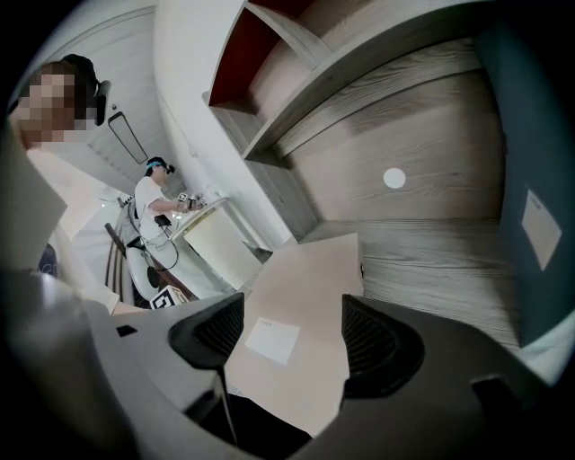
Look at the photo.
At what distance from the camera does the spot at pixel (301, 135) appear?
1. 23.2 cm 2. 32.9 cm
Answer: 2
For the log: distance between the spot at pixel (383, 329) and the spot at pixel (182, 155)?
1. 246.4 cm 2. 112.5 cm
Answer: 1
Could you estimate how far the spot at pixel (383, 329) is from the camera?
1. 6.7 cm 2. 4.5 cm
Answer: 2
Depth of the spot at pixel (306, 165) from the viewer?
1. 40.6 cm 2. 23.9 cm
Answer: 1
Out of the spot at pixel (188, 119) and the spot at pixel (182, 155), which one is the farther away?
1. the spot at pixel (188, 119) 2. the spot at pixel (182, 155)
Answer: 2
